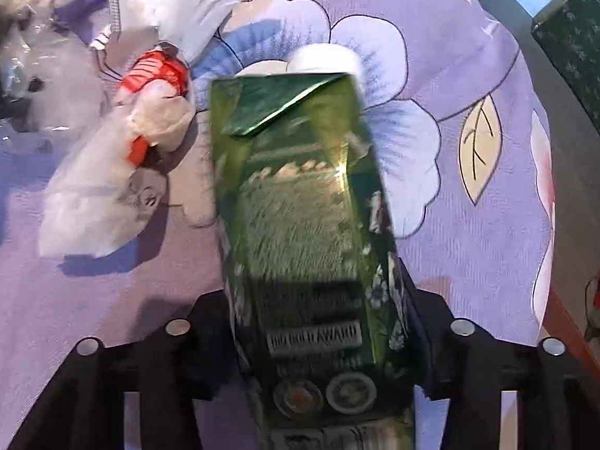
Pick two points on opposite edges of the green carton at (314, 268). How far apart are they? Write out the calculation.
Real span ≈ 5.1 cm
Opposite edges: (224, 284), (396, 255)
Span in pixels = sqrt((396 - 224)^2 + (284 - 255)^2) = 174 px
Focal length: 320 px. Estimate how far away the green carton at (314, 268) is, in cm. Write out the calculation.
Depth = focal length * real span / span in pixels = 320 * 5.1 / 174 = 9.4 cm
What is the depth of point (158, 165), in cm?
12.5
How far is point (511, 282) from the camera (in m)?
0.144
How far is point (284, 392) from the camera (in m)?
0.077
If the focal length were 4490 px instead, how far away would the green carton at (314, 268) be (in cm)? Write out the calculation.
Depth = focal length * real span / span in pixels = 4490 * 5.1 / 174 = 131.6 cm
